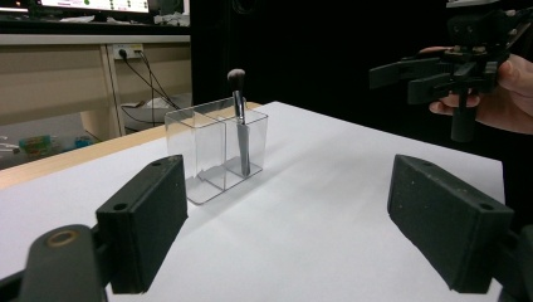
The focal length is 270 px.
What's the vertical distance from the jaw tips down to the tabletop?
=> 15.4 cm.
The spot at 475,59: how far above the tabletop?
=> 18.8 cm.
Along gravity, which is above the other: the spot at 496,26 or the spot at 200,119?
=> The spot at 496,26.
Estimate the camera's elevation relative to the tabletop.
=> 21.0 cm.
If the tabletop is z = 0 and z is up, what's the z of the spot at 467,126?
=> 11.0 cm.
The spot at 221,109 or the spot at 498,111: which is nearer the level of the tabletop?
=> The spot at 221,109.
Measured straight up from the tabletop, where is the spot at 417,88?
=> 16.0 cm.
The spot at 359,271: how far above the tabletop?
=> 0.0 cm.
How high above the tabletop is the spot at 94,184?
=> 0.0 cm.
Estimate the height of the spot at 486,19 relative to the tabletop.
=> 22.6 cm.
